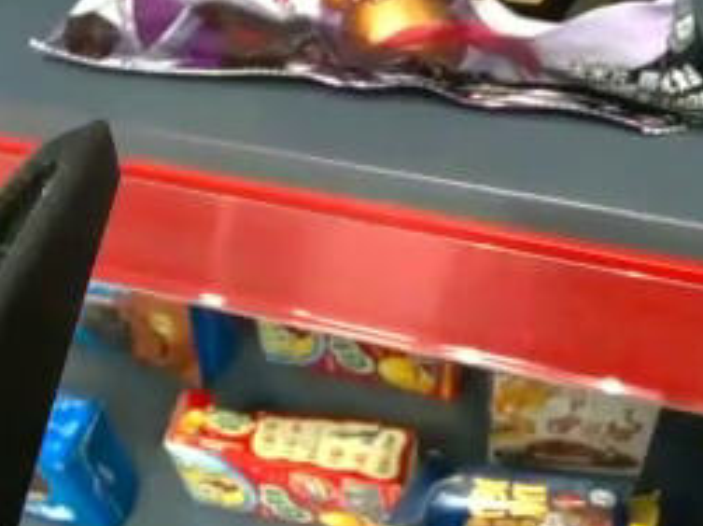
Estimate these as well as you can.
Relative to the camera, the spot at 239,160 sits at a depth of 261mm.
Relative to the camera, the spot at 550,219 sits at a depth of 240mm.
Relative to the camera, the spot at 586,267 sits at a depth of 235mm.
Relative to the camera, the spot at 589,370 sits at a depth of 247mm.
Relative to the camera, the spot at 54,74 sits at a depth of 289mm.
